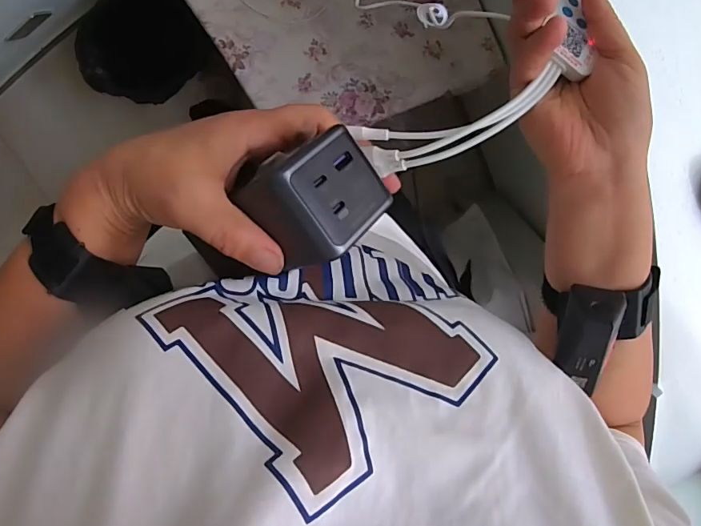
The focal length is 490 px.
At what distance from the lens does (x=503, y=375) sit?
218 mm

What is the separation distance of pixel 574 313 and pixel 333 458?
15.2 centimetres

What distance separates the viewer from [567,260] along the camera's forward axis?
0.264 meters

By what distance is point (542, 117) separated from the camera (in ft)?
0.796

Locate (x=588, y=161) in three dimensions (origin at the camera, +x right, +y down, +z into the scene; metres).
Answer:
(0.128, -0.055, 0.236)

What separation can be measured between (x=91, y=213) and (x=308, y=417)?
0.535ft

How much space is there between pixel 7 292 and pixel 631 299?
37.1 cm

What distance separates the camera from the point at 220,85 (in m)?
1.040

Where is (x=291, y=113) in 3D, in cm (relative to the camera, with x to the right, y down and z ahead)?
(-2.8, -7.7, 24.4)

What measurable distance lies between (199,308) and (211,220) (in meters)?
0.042

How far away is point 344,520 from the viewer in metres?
0.168

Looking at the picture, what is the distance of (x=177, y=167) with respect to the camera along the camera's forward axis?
0.746ft

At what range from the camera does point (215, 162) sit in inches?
9.13

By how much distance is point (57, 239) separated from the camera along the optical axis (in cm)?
24.2

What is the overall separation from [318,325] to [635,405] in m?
0.241

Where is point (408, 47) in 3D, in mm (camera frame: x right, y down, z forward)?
(97, -325, 693)

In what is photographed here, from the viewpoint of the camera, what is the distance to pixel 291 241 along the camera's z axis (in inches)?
9.51

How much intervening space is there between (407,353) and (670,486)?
823 mm
